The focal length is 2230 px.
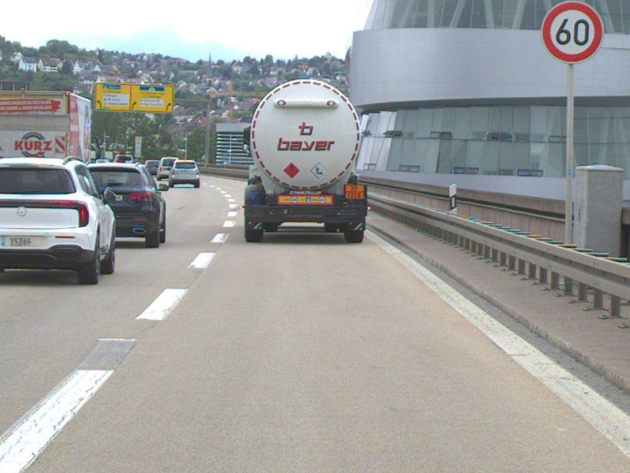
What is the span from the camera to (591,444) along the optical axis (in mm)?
12943

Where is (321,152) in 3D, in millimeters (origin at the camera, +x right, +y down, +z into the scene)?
(138, -1679, 45090)

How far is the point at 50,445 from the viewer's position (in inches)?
498

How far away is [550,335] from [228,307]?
15.8ft

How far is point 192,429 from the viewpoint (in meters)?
13.5

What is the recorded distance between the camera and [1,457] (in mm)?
12000

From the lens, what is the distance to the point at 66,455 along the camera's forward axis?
39.9 feet

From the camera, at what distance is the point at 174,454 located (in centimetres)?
1227

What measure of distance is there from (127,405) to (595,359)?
528 centimetres

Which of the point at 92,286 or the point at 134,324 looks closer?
the point at 134,324

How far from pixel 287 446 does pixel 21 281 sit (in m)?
18.1

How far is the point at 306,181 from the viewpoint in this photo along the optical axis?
45086mm

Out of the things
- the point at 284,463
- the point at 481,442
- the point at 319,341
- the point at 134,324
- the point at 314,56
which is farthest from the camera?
the point at 314,56

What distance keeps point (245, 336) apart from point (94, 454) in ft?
28.9

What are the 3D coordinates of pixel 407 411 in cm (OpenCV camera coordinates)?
(61, 113, 1453)

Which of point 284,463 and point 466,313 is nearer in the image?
point 284,463

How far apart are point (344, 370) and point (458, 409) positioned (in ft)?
9.78

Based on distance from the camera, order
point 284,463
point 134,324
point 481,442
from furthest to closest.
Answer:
point 134,324
point 481,442
point 284,463

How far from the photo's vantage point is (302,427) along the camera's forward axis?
13598 mm

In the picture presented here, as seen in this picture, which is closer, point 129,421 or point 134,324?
point 129,421

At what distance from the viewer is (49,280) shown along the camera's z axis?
99.2 ft

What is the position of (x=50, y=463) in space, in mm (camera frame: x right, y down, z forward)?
(-1399, 1191, 11821)

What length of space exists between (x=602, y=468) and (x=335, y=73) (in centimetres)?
3333
